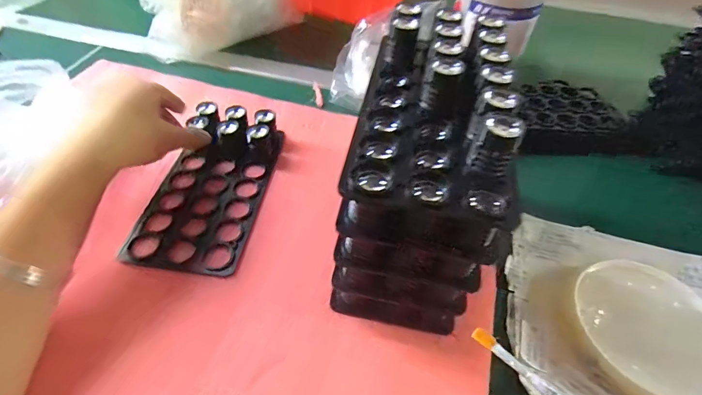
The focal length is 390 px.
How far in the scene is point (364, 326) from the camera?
0.303 m

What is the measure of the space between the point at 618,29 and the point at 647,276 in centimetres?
55.7

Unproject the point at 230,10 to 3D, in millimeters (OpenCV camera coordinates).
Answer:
(-159, -247, 511)

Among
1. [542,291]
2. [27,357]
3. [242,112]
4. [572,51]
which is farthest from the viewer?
[572,51]

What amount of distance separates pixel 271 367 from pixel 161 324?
92mm

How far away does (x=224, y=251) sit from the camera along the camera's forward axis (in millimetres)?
333

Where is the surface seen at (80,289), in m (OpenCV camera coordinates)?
(-0.209, 0.071, 0.299)

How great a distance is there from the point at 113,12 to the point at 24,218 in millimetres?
846

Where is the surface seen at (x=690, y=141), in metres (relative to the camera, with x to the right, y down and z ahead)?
(0.384, -0.063, 0.437)

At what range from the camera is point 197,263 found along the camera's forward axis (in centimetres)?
32.2

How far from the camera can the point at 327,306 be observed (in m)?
0.312

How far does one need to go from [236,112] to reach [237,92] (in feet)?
0.297

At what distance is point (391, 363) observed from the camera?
0.938 ft

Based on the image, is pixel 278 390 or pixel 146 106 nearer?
pixel 278 390

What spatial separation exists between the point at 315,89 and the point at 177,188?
0.239 m

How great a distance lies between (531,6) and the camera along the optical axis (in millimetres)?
490

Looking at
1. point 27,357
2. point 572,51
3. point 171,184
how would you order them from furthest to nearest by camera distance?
point 572,51 → point 171,184 → point 27,357

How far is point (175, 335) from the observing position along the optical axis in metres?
0.285

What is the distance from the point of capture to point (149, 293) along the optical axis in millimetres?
306

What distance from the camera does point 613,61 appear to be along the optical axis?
2.377ft

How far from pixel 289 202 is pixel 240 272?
0.085m

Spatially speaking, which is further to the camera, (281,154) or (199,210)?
(281,154)
